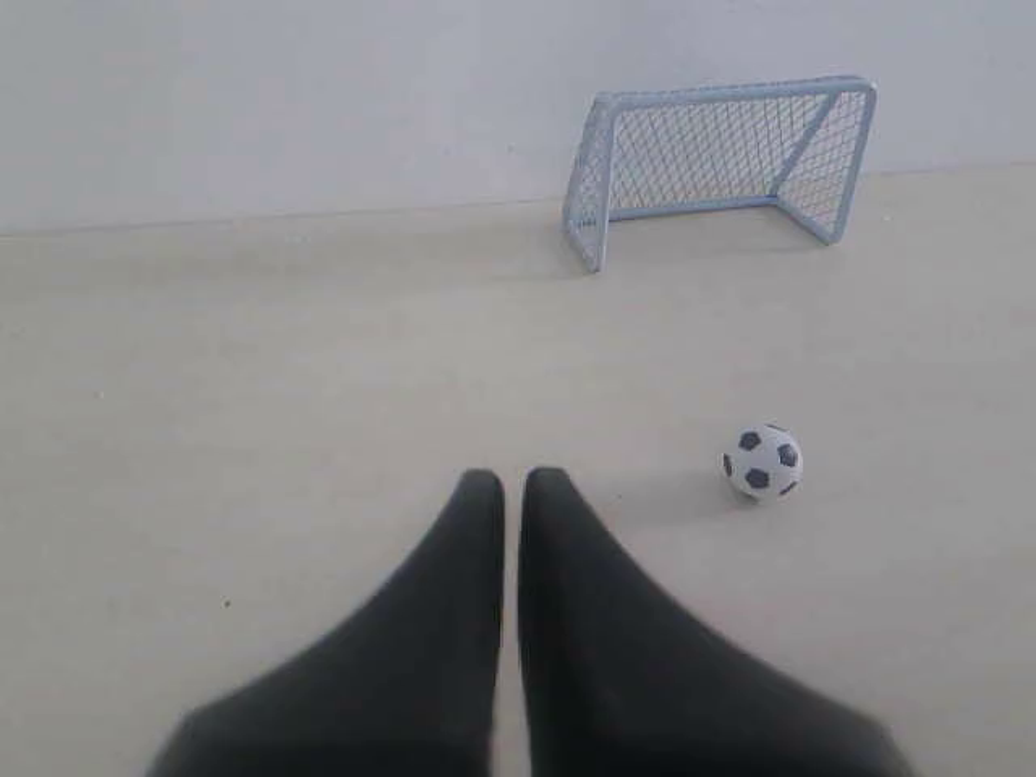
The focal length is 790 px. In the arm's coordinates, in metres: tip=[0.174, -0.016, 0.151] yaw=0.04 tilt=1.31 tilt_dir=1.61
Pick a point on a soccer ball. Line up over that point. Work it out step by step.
Soccer ball: at (764, 462)
Going straight down, the gripper lands: below the image
Error right in the image ≈ 0.113 m
Error up in the image ≈ 0.189 m
Image right, in the arm's axes = (cos(yaw), sin(yaw)) = (cos(0.04), sin(0.04)) = (0.999, 0.040)
Image up, in the arm's axes = (-sin(yaw), cos(yaw)) = (-0.040, 0.999)
Move = error right × image right + error up × image up = 0.113 × (0.999, 0.040) + 0.189 × (-0.040, 0.999) = (0.105, 0.193) m
Target = tip + move = (0.174, -0.016) + (0.105, 0.193) = (0.279, 0.177) m
Distance to move = √(0.105² + 0.193²) = 0.220 m
Lined up before the move (within 0.02 m)? 0.220 ≥ 0.02, so no
